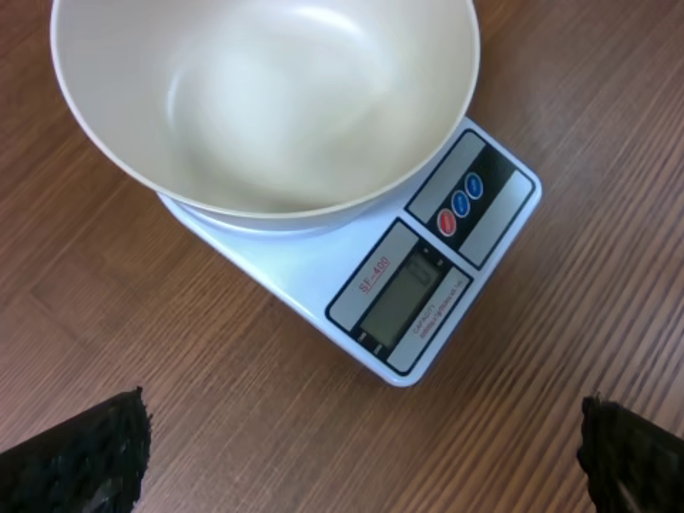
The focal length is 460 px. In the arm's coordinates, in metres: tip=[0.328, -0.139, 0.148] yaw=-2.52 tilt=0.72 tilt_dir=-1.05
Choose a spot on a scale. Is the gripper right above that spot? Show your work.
Scale: pixel (381, 277)
Spot straight below the gripper: (346, 394)
Gap right in the picture ≈ 0.016 m
Gap up in the picture ≈ 0.061 m
Picture right, in the arm's axes = (cos(yaw), sin(yaw)) = (cos(-2.52), sin(-2.52)) = (-0.813, -0.582)
Picture up, in the arm's axes = (-sin(yaw), cos(yaw)) = (0.582, -0.813)
Move = gap right × picture right + gap up × picture up = 0.016 × (-0.813, -0.582) + 0.061 × (0.582, -0.813) = (0.022, -0.059) m
Goal = tip + move = (0.328, -0.139) + (0.022, -0.059) = (0.350, -0.198) m
Distance to move = √(0.022² + (-0.059)²) = 0.063 m
Lined up (within 0.02 m)? 0.063 ≥ 0.02, so no
